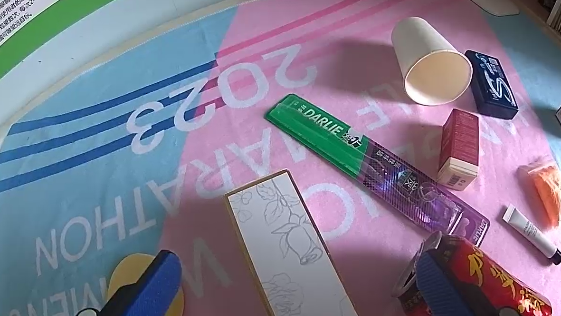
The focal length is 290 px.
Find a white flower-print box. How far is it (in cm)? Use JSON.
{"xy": [294, 260], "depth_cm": 16.8}
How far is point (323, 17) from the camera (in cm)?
36.1
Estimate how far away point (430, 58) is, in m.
0.26
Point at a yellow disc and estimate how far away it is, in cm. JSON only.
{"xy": [126, 272], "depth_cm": 20.6}
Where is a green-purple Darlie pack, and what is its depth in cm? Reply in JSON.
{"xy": [375, 165], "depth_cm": 24.6}
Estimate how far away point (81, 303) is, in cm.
19.9
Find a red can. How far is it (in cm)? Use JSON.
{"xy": [489, 284], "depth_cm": 13.7}
